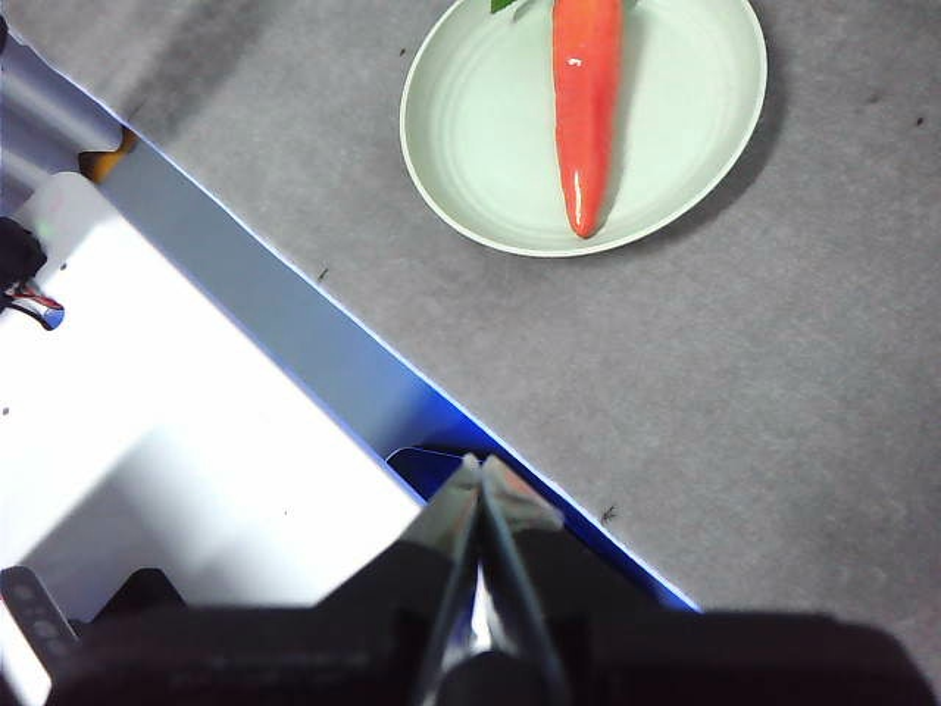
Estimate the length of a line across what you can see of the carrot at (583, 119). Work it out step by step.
Physical size: about 3.1 cm
Edge pixels: (555, 119), (612, 119)
Apparent size = 612 - 555 = 57 px
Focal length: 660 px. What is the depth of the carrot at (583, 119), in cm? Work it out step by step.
Distance from the camera = focal length * physical size / apparent size = 660 * 3.1 / 57 = 35.9 cm
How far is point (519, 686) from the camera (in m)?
0.078
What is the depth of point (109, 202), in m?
0.469
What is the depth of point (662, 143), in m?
0.361
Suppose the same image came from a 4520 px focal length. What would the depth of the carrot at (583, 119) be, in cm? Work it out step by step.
Distance from the camera = focal length * physical size / apparent size = 4520 * 3.1 / 57 = 245.8 cm
